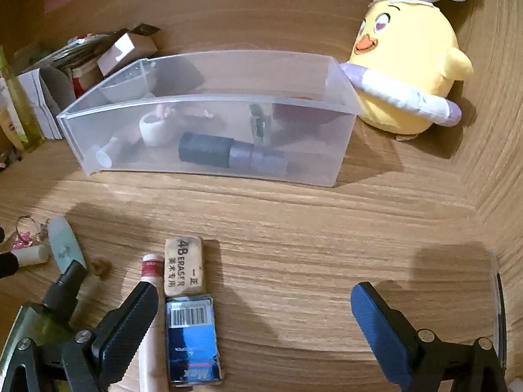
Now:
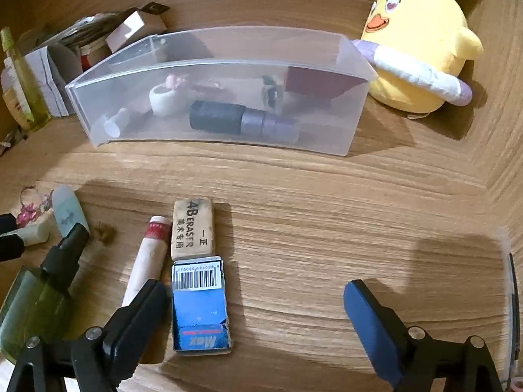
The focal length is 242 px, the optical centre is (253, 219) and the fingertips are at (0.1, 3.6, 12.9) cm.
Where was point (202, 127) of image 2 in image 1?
[191, 160]
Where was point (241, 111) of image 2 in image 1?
[229, 144]
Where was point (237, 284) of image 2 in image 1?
[226, 320]
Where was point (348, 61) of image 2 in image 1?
[336, 86]
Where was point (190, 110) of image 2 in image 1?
[179, 142]
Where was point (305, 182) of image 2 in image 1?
[292, 217]
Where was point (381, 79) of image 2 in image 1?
[369, 104]
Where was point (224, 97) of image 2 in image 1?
[213, 125]
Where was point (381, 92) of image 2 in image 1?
[369, 116]
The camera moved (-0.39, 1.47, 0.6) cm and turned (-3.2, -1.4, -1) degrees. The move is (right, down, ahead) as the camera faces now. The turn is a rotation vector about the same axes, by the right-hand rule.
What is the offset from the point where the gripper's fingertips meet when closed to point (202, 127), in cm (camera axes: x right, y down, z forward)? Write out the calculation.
In image 1: (191, 160)
Lens distortion: too large to triangulate
Depth by eye ≈ 18.4 cm
Right of the camera ≈ -4.2 cm
Down from the camera ≈ -7.4 cm
From the fingertips = (right, down, depth) - fingertips = (-4.2, -7.4, 18.4) - (0.1, 3.6, 12.9) = (-4.3, -11.0, 5.5) cm
If I closed now, would that point be between the fingertips? no
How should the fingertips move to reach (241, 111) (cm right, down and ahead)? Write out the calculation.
In image 1: (229, 144)
Lens distortion: too large to triangulate
Depth by eye ≈ 16.5 cm
Right of the camera ≈ -0.9 cm
Down from the camera ≈ -8.0 cm
From the fingertips = (right, down, depth) - fingertips = (-0.9, -8.0, 16.5) - (0.1, 3.6, 12.9) = (-1.0, -11.6, 3.6) cm
If I closed now, would that point be between the fingertips? no
